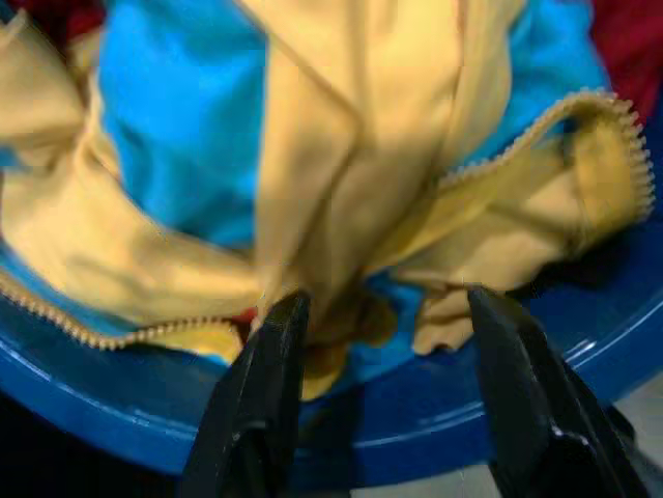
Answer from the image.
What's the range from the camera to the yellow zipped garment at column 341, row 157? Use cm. 10.5 cm
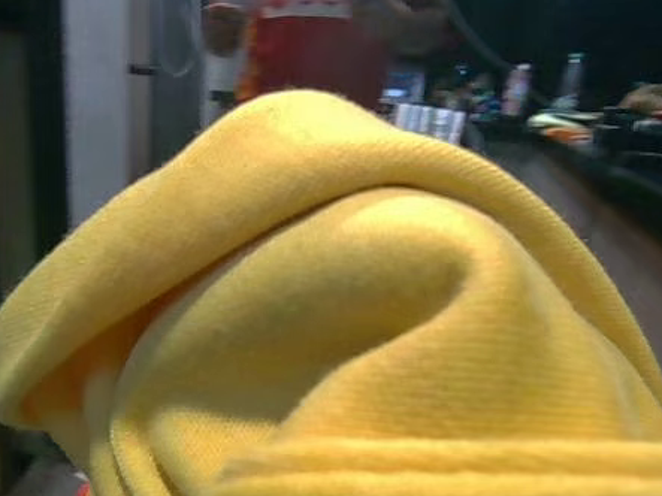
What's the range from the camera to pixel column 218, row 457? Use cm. 6.9 cm
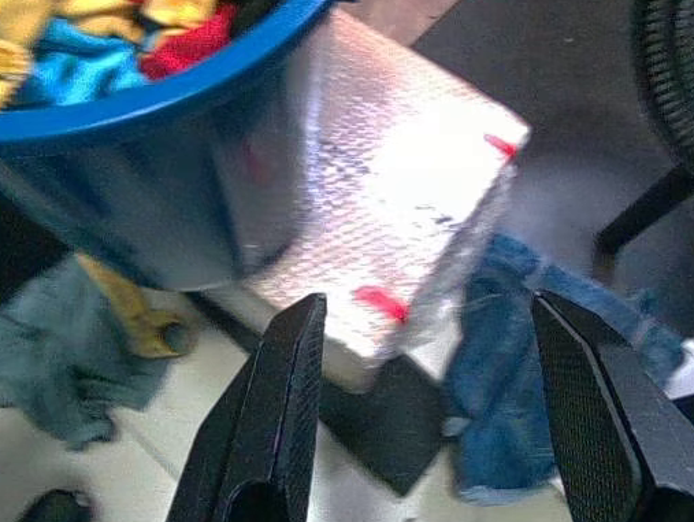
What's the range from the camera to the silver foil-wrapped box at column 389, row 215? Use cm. 49.7 cm
